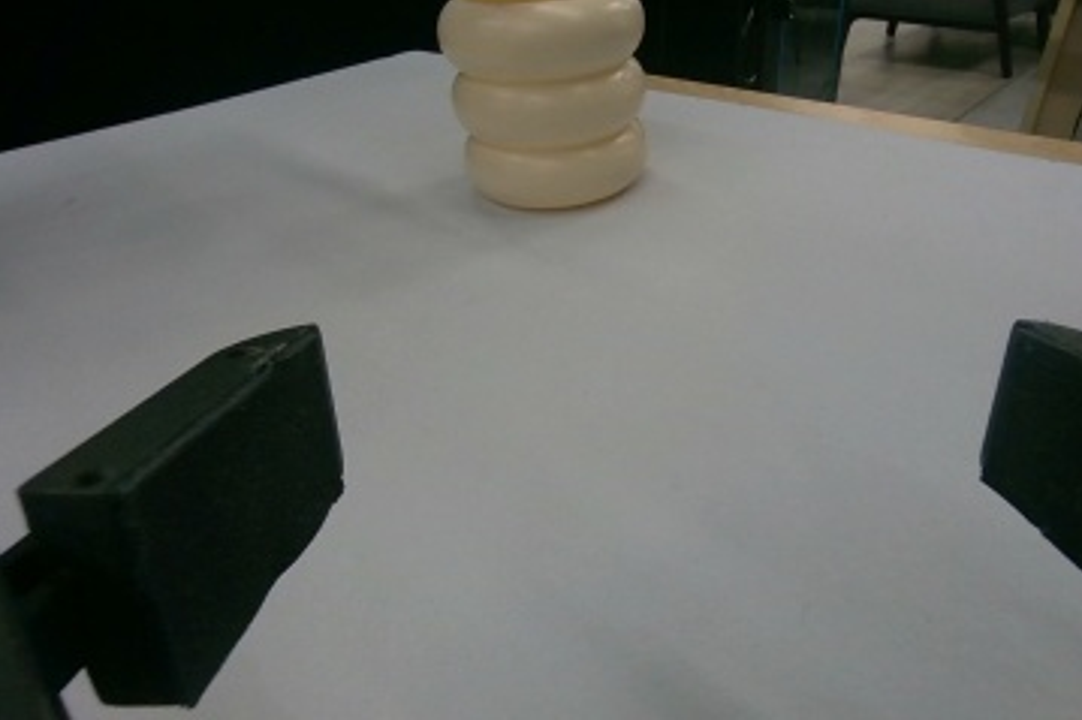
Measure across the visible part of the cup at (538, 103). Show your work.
Actual size ≈ 9.4 cm
Edge pixels: (453, 103), (640, 103)
Size in pixels = 640 - 453 = 187 px
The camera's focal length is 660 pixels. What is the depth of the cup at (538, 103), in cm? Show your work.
Depth = focal length * actual size / size in pixels = 660 * 9.4 / 187 = 33.2 cm
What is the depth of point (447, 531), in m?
0.18
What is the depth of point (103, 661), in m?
0.06
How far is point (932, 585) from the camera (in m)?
0.16
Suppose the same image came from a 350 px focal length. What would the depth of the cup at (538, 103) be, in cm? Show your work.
Depth = focal length * actual size / size in pixels = 350 * 9.4 / 187 = 17.6 cm
